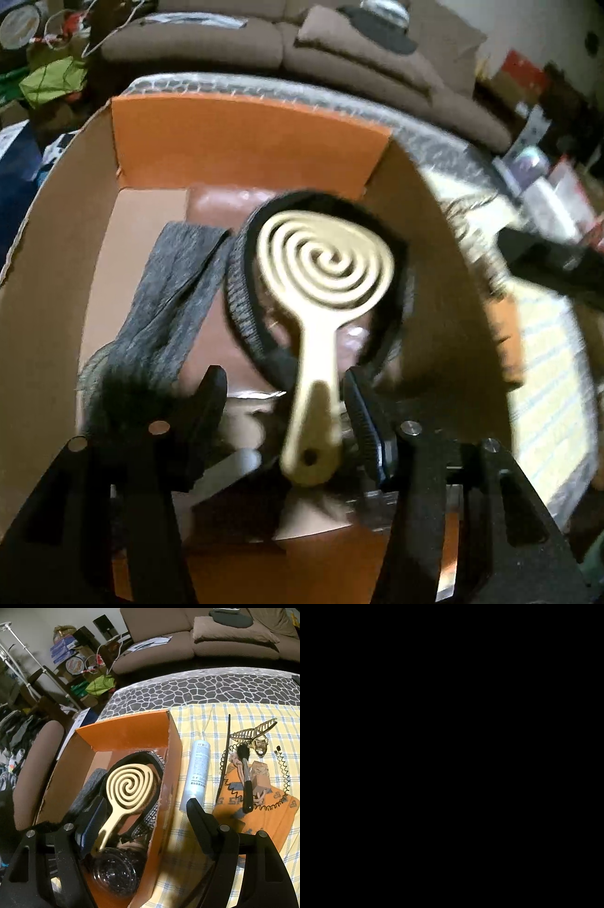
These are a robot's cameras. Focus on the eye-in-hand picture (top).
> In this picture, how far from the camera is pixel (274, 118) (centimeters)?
18.3 centimeters
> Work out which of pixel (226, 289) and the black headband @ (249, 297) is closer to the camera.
The black headband @ (249, 297)
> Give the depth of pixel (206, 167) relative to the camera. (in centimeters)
21.1 centimeters
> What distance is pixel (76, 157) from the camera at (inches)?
4.6 inches
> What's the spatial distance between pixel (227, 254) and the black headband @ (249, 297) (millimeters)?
45 millimeters
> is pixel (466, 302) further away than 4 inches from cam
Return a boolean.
True
